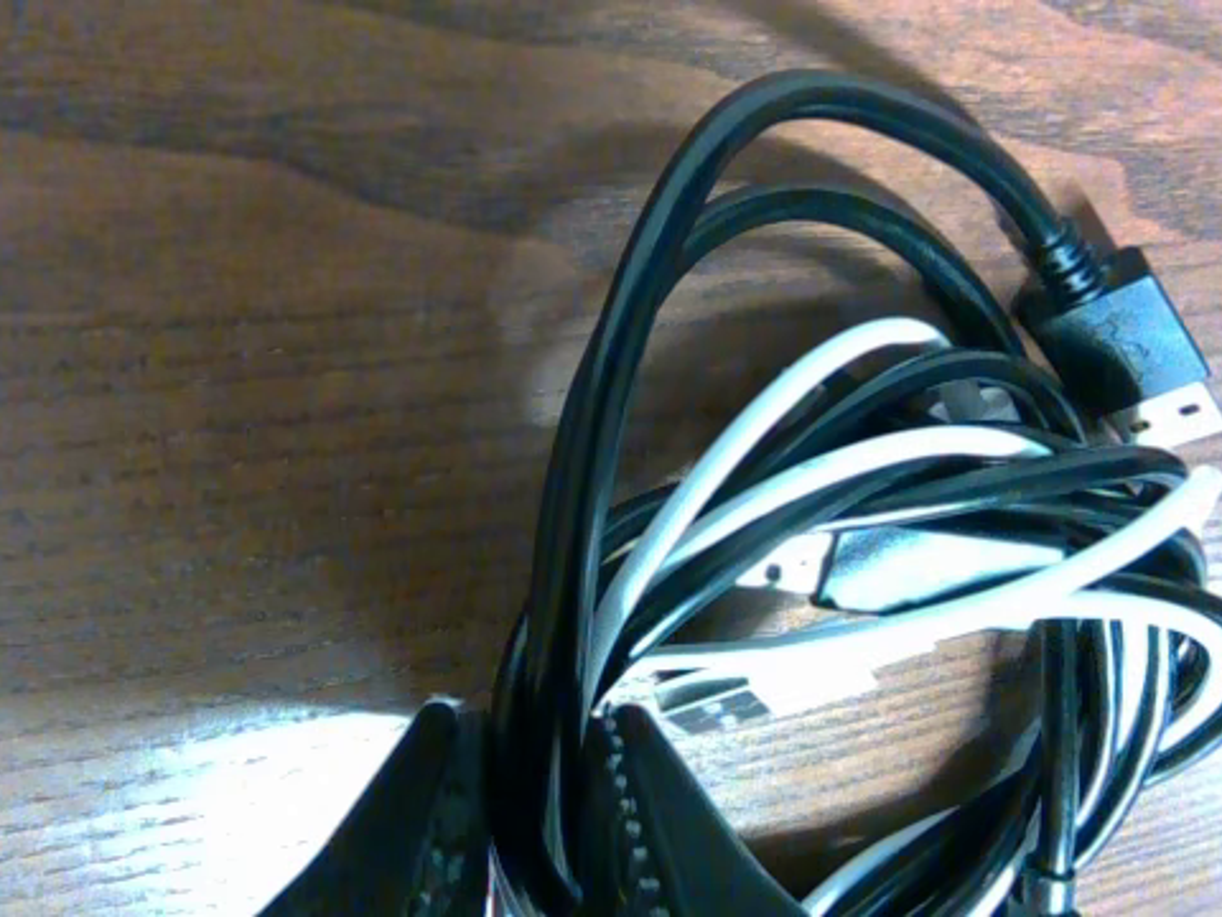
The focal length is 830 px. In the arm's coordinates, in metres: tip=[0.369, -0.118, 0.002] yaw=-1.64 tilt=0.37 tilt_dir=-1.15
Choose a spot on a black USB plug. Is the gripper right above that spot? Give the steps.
Black USB plug: pixel (1111, 334)
Spot straight below the gripper: (530, 751)
Error right in the picture ≈ 0.078 m
Error up in the picture ≈ 0.046 m
Picture right, in the arm's axes = (cos(yaw), sin(yaw)) = (cos(-1.64), sin(-1.64)) = (-0.069, -0.998)
Picture up, in the arm's axes = (-sin(yaw), cos(yaw)) = (0.998, -0.069)
Move = error right × picture right + error up × picture up = 0.078 × (-0.069, -0.998) + 0.046 × (0.998, -0.069) = (0.041, -0.081) m
Target = tip + move = (0.369, -0.118) + (0.041, -0.081) = (0.410, -0.199) m
Length of the move = √(0.041² + (-0.081)²) = 0.091 m
Lined up (within 0.02 m)? 0.091 ≥ 0.02, so no
